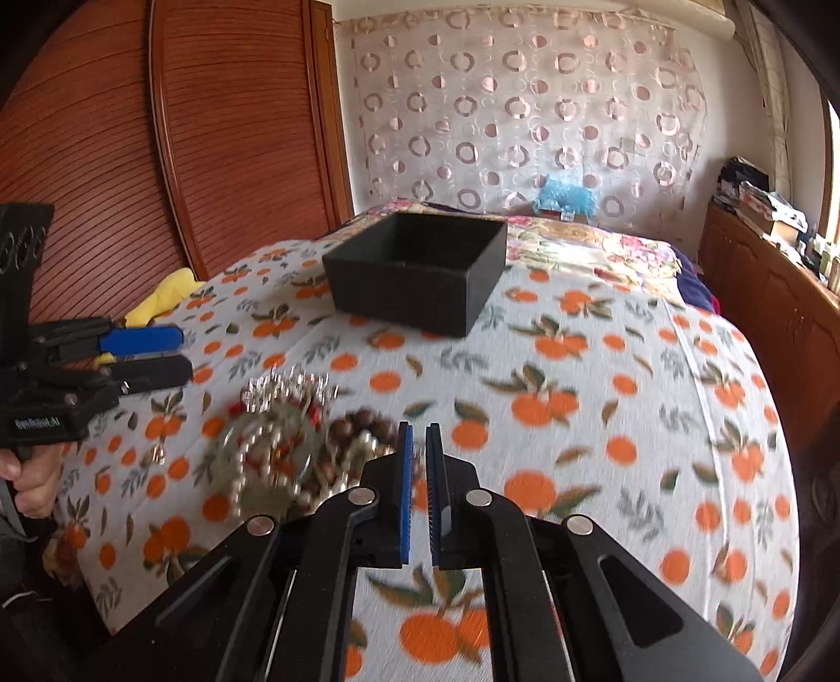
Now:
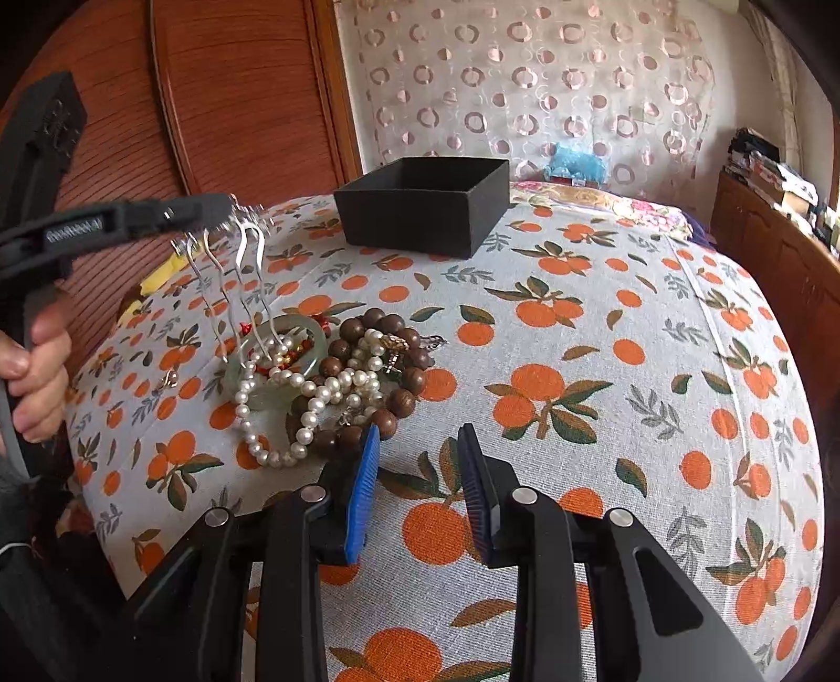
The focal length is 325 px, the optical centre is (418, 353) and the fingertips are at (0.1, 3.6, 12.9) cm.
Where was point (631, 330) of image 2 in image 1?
[625, 424]
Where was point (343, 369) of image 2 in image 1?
[336, 475]
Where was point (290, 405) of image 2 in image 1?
[283, 507]
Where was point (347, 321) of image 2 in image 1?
[337, 421]
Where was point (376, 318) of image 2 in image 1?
[367, 421]
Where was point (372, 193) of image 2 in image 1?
[365, 264]
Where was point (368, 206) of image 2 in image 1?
[360, 278]
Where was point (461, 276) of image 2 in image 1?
[455, 361]
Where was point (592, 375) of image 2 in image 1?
[583, 479]
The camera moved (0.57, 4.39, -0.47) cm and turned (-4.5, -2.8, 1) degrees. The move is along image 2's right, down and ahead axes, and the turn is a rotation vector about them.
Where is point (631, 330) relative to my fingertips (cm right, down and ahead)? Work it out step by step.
Match in image 1: (625, 424)
Lens distortion: too large to triangulate
Depth ≈ 17.2 cm
Right of the camera ≈ 13.4 cm
Down from the camera ≈ -1.5 cm
Offset = (right, down, depth) − fingertips = (13.4, -1.5, 17.2) − (0.1, 3.6, 12.9) = (13.3, -5.1, 4.3) cm
If I closed now, would that point be between the fingertips? no
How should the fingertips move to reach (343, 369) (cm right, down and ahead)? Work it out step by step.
Match in image 1: (336, 475)
Lens distortion: too large to triangulate
Depth ≈ 17.1 cm
Right of the camera ≈ -4.1 cm
Down from the camera ≈ 0.8 cm
Offset = (right, down, depth) − fingertips = (-4.1, 0.8, 17.1) − (0.1, 3.6, 12.9) = (-4.2, -2.8, 4.2) cm
If I closed now, would that point be between the fingertips? no
